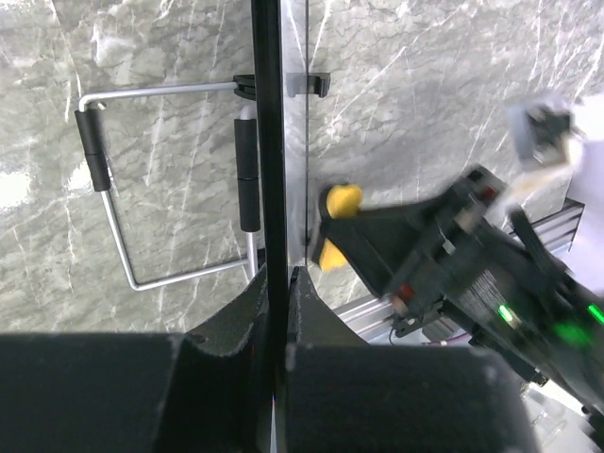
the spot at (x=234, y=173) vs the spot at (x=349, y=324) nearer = the spot at (x=234, y=173)
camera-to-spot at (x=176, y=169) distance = 0.273 meters
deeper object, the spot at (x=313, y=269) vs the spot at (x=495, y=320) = the spot at (x=313, y=269)
